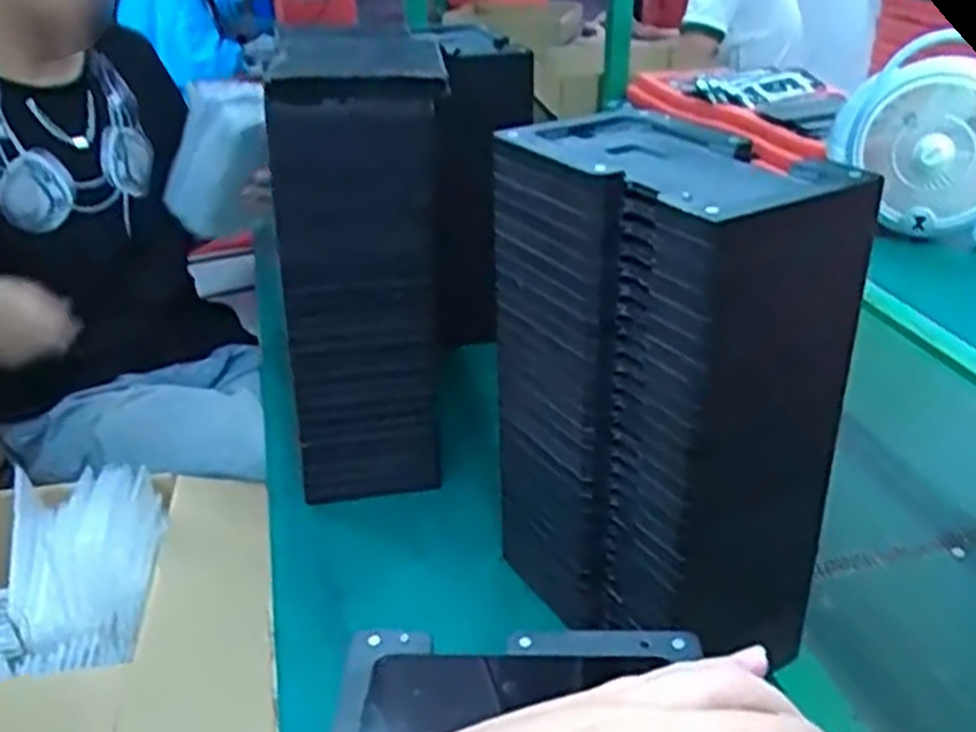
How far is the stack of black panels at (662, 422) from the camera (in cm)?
55.0
